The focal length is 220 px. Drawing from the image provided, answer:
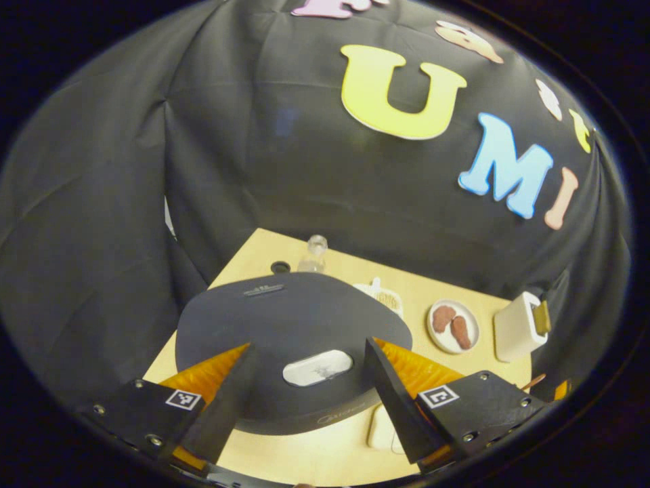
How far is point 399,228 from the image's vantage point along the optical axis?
2.247 feet

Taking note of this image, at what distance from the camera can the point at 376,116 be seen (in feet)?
1.589

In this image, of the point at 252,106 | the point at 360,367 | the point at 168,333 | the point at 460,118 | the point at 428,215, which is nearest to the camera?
the point at 360,367

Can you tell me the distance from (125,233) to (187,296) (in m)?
0.573

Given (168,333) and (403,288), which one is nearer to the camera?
(403,288)

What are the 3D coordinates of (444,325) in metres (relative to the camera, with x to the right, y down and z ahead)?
(0.374, 0.280, 0.551)

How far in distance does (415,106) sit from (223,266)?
3.443 ft

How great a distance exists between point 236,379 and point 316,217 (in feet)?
2.129

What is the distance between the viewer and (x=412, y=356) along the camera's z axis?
11.6 centimetres

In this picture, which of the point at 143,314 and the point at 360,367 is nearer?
the point at 360,367

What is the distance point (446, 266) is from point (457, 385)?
789mm

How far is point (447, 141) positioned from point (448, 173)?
0.365 ft

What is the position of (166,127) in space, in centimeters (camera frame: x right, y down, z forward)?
(-55.7, -48.8, 50.6)

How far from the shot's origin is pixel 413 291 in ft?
2.203

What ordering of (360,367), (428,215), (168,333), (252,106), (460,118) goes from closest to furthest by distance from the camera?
(360,367) → (460,118) → (252,106) → (428,215) → (168,333)

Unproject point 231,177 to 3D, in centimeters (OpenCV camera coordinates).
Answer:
(-32.2, -26.7, 66.9)

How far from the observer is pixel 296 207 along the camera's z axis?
70.4 cm

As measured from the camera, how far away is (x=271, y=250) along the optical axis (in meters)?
0.706

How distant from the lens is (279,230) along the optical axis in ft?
2.548

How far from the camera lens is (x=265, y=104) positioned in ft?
1.641

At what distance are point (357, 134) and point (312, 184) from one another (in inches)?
8.79

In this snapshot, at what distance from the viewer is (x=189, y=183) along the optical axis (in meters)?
0.683
